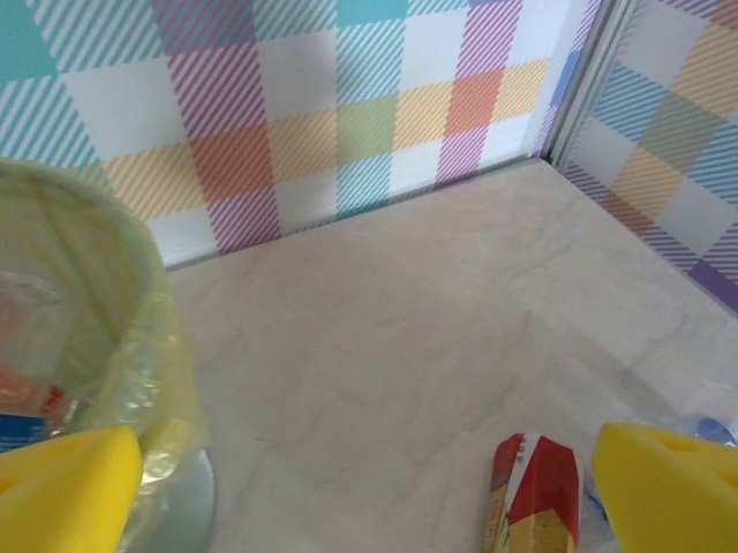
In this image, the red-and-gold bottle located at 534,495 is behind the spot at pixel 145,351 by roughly 180 mm.
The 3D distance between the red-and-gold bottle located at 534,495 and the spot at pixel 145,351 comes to 321 mm.
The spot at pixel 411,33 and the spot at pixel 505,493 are 489 mm apart.
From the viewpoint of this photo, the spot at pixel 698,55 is 583 mm away.
